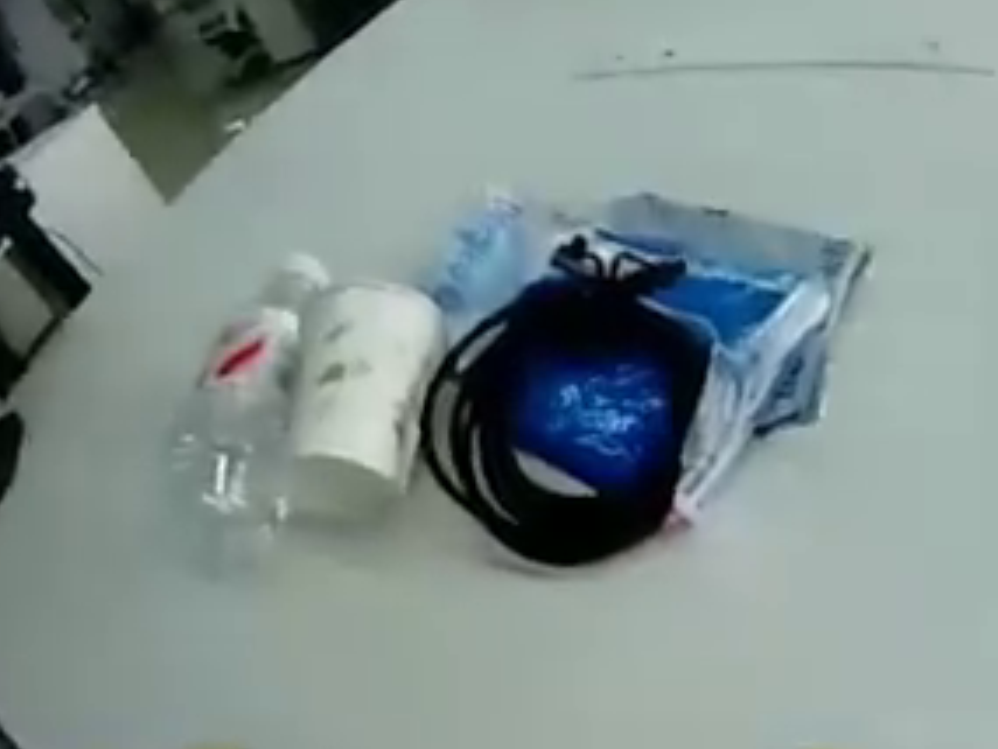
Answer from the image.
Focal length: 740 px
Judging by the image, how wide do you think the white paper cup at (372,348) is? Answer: Approximately 4.8 cm.
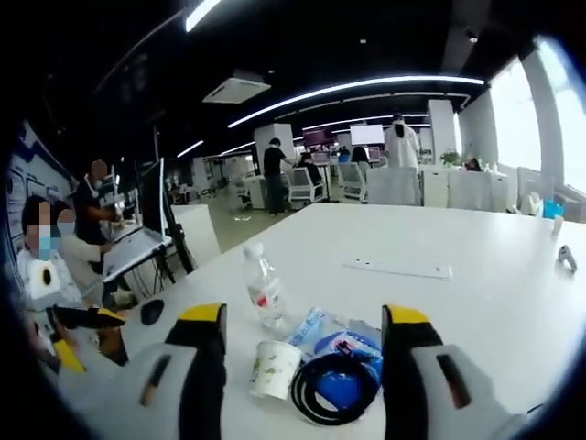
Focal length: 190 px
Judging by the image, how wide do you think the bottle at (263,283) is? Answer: Approximately 5.9 cm.
